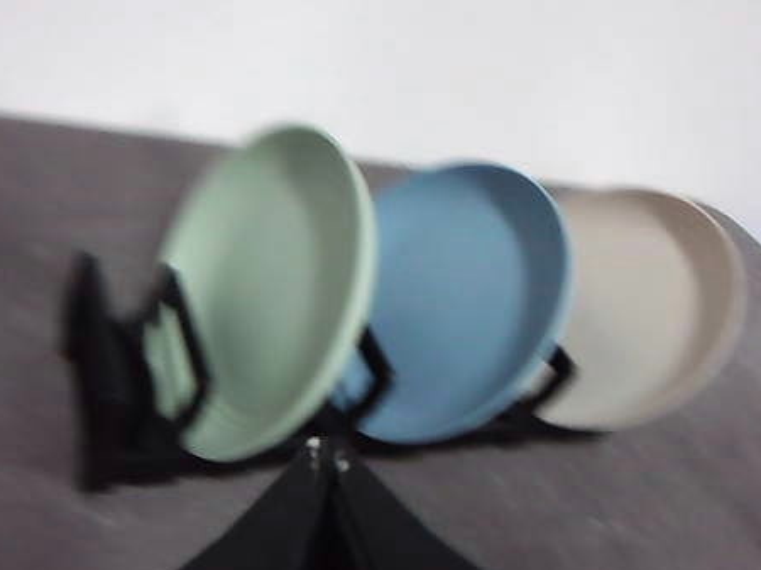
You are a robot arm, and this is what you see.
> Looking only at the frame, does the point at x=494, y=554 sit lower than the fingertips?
Yes.
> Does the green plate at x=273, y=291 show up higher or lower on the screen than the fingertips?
The green plate at x=273, y=291 is higher in the 2D image.
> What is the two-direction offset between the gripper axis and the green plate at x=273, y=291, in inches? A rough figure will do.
Move the gripper 1 inch left and 3 inches down.
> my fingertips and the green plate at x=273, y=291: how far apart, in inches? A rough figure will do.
The green plate at x=273, y=291 is 13 inches away.
